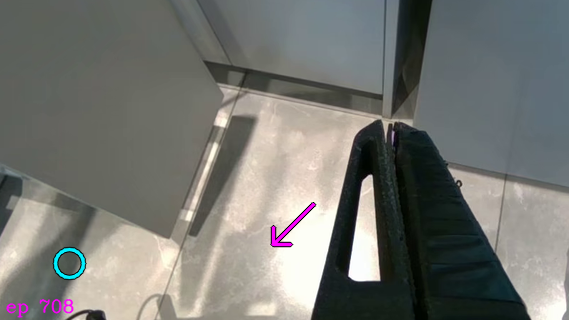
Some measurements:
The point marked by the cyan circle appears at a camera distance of 94 centimeters.
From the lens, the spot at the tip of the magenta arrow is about 88 centimeters away.
